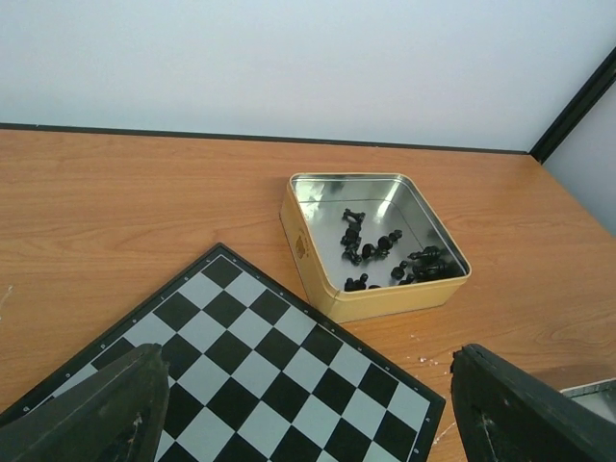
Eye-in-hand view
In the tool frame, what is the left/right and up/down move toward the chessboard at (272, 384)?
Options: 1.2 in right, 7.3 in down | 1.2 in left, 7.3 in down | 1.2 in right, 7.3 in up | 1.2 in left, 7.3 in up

1.2 in left, 7.3 in down

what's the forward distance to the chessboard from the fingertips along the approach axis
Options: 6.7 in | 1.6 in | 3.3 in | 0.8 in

6.7 in

